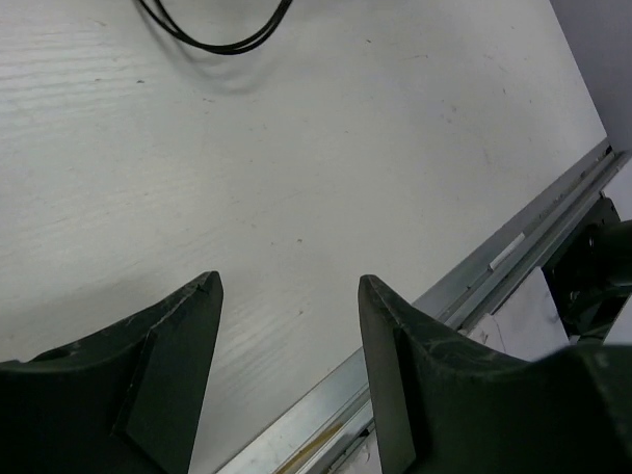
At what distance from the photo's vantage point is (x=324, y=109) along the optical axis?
0.26 m

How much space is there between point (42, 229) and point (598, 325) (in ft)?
1.61

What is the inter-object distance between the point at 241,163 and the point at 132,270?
0.08 meters

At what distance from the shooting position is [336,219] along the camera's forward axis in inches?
9.46

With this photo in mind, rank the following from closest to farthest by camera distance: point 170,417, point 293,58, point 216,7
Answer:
point 170,417
point 216,7
point 293,58

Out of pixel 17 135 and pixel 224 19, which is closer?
pixel 17 135

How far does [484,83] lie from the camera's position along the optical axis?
15.36 inches

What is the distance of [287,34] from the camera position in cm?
25.1

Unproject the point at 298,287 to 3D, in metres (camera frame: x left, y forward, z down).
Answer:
(0.009, 0.214, 0.026)

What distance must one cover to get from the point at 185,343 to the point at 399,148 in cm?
22.5

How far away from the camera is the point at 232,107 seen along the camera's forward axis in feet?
0.70

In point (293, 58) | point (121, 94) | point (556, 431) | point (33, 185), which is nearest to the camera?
point (556, 431)

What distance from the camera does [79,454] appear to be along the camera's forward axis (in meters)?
0.06

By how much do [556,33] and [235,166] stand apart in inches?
21.28

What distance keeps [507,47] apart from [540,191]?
0.16 meters

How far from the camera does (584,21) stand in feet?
1.89

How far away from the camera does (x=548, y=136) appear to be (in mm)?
448

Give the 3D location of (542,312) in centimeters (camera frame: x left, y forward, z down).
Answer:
(-19.2, 35.0, 6.4)

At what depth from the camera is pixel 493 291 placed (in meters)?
0.32

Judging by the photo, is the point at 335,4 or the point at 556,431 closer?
the point at 556,431

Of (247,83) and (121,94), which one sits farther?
(247,83)

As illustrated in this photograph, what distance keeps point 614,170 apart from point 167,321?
635 millimetres

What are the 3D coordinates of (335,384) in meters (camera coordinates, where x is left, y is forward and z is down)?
(-0.010, 0.214, 0.077)
